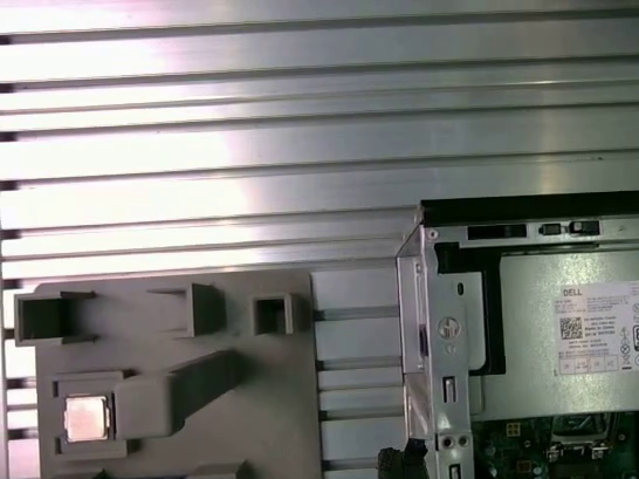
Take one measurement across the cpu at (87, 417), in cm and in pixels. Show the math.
Real span ≈ 3.4 cm
Opposite edges: (87, 396), (87, 440)
Apparent span = 440 - 396 = 44 px
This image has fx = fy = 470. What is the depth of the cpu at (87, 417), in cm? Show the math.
Distance = focal length * real span / apparent span = 470 * 3.4 / 44 = 36.3 cm
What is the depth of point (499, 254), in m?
0.208
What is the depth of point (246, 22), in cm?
38.1
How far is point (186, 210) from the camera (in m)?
0.376
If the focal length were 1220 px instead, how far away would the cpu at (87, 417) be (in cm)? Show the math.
Distance = focal length * real span / apparent span = 1220 * 3.4 / 44 = 94.3 cm
